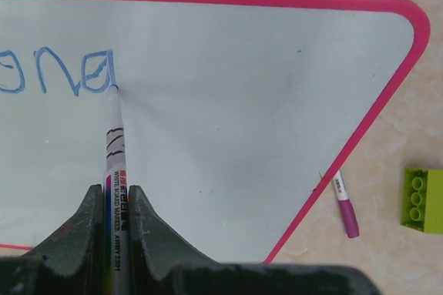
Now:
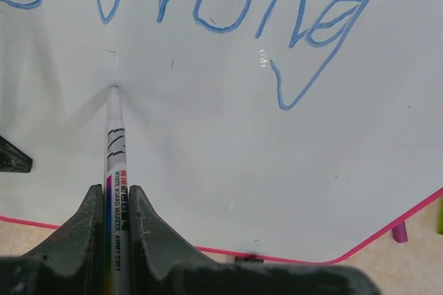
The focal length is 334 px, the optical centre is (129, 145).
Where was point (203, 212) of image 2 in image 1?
hidden
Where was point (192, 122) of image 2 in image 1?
[43, 158]
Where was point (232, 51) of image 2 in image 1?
[34, 104]
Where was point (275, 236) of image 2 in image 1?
hidden
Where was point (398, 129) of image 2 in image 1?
[227, 147]
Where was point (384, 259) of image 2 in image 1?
[336, 256]
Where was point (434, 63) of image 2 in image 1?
[213, 91]
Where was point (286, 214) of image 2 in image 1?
[182, 225]
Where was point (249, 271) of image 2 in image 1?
on the gripper
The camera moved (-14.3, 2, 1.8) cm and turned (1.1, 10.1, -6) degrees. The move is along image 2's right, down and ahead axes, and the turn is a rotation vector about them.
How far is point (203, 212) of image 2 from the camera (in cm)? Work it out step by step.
Same point in image 1: hidden, so can't triangulate
Estimated depth ≈ 27.8 cm
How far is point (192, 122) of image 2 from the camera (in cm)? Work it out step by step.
Same point in image 1: (43, 158)
Lens distortion: small
Without the rotation = (43, 158) rotated by (-1.1, -10.1, 6) degrees = (-25, 153)
Disparity in x = -25 − 192 = -217 px
Pixels from centre = -25 − 129 = -154 px
Depth = (focal length × move right − pixels from centre × move ahead) ÷ disparity = (334 × (-14.3) − (-154) × 1.8) ÷ (-217) = (-4776.2 − (-277.2)) ÷ (-217) = -4499 ÷ (-217) = 20.7 cm
